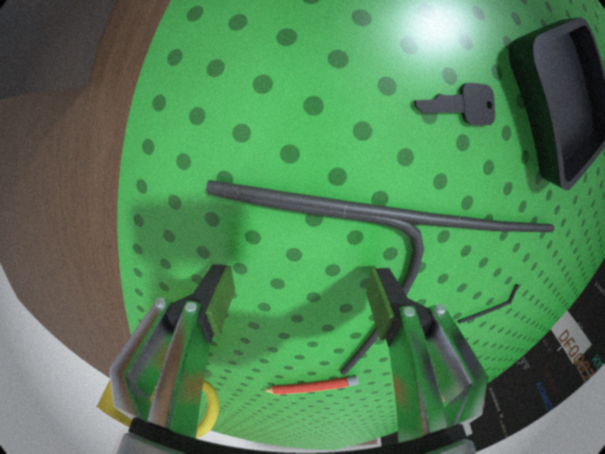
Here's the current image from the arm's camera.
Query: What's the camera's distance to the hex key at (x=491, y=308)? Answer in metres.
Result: Roughly 0.136 m
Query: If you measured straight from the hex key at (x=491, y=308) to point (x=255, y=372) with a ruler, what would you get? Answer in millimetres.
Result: Roughly 213 mm
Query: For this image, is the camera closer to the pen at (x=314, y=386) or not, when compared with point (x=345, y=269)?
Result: No
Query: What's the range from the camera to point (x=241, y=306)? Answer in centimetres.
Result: Roughly 13.8 cm
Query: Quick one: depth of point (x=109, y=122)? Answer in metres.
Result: Roughly 0.673 m
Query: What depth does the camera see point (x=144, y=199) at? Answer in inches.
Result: Roughly 4.1 in
